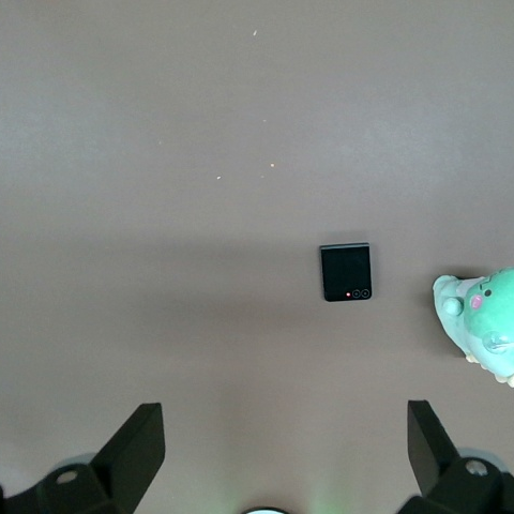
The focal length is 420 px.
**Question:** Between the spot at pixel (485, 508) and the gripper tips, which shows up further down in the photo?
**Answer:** In the photo, the spot at pixel (485, 508) appears further down.

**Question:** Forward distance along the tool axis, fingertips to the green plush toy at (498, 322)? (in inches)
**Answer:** Approx. 11.0 inches.

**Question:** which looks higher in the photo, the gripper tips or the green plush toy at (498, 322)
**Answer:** The green plush toy at (498, 322) is higher in the photo.

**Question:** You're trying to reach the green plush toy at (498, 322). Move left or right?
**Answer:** The green plush toy at (498, 322)? right.

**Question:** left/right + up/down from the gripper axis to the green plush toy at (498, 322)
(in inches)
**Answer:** Go 8.5 inches right and 1.7 inches down.

